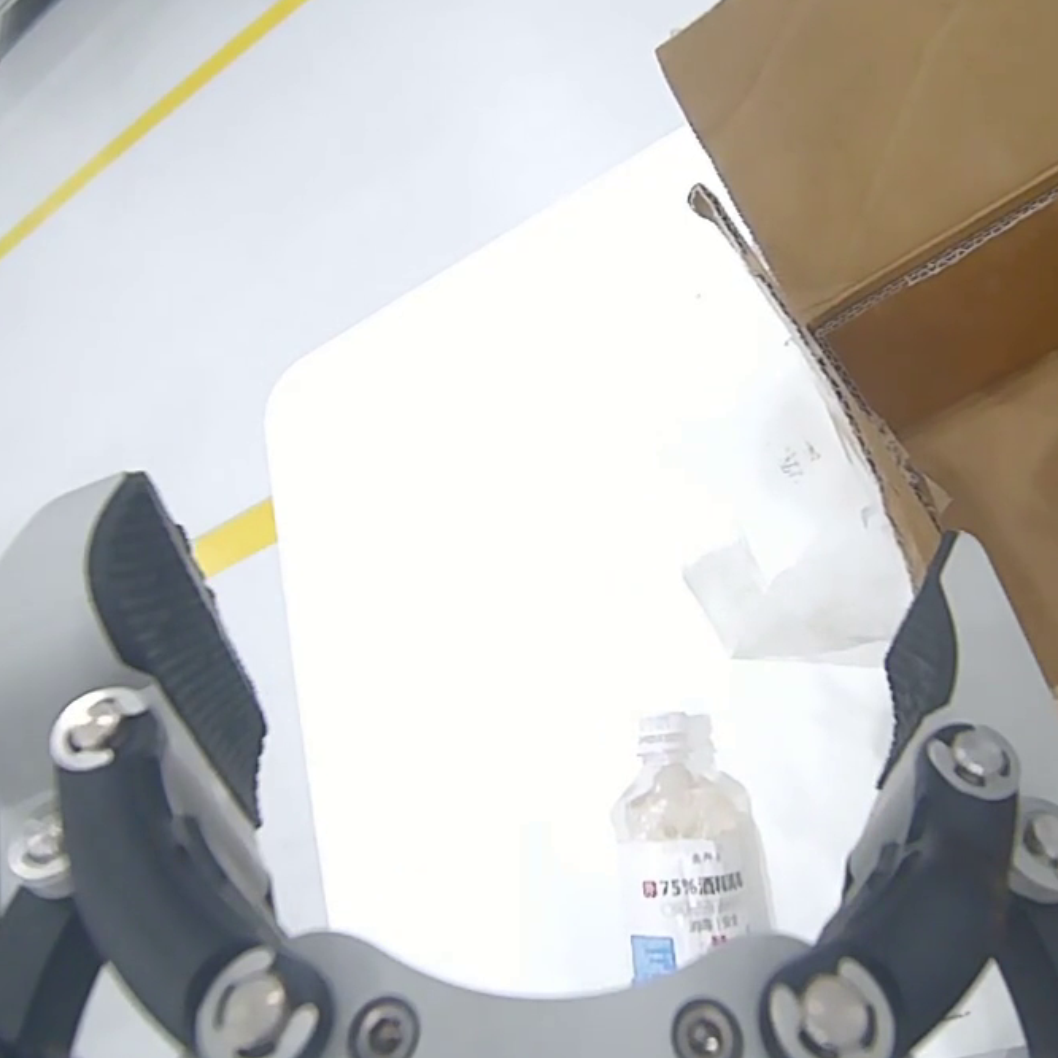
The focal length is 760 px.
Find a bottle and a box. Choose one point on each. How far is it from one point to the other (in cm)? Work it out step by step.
Bottle: pixel (688, 852), depth ~ 42.7 cm
Box: pixel (985, 124), depth ~ 27.3 cm
Difference across the image ~ 34.9 cm
Depth difference = 42.7 - 27.3 = 15.4 cm
Distance = sqrt(difference across the image**2 + depth difference**2) = sqrt(34.9**2 + 15.4**2) = 38.1 cm
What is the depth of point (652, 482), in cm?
49.9
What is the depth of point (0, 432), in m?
2.077
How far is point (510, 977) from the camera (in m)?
0.453
